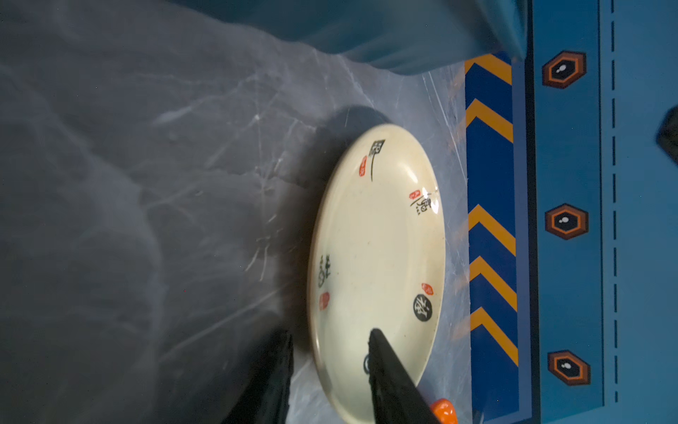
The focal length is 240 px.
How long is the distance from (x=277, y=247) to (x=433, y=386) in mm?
234

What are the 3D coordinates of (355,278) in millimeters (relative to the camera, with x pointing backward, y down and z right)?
(-131, 36, 14)

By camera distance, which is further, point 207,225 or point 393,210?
point 393,210

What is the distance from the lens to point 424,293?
0.189m

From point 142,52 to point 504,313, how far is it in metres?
0.508

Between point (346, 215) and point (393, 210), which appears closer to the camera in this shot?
point (346, 215)

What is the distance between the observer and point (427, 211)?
0.193m

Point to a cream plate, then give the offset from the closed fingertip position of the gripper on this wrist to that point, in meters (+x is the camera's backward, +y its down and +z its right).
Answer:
(378, 239), offset (-0.057, -0.032, 0.031)

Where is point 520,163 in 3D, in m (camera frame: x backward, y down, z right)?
(-0.365, -0.064, 0.293)

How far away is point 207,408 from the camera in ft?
0.250

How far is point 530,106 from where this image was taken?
355 mm

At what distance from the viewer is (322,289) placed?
10.4 cm

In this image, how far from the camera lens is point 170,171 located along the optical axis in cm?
6.9

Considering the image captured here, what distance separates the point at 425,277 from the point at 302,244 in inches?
5.11

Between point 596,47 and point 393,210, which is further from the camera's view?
point 596,47

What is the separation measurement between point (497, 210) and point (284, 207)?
41.0 centimetres

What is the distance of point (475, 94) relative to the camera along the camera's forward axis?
39.8 centimetres

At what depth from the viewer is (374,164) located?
14.2 centimetres
